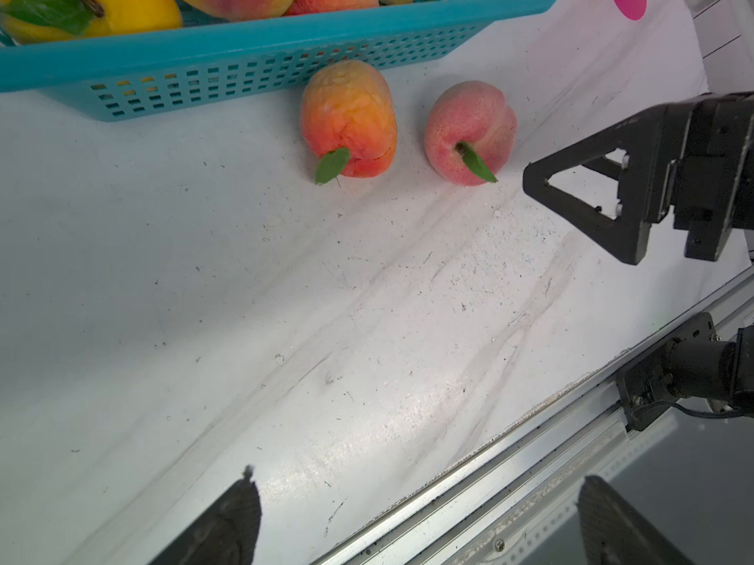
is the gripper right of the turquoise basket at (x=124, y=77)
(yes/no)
Yes.
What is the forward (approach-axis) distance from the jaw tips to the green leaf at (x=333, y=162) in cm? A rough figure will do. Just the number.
19
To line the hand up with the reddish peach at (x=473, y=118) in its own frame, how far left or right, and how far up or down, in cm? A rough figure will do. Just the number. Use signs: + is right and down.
[5, -8]
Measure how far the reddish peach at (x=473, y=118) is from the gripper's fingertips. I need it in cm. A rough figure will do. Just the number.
24
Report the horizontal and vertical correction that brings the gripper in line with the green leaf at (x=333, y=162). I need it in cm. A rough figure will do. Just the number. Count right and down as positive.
[-5, -5]
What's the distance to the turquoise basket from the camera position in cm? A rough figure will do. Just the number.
14
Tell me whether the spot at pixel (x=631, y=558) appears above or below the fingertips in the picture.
Below.
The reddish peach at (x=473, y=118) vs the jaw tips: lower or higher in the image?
Higher.
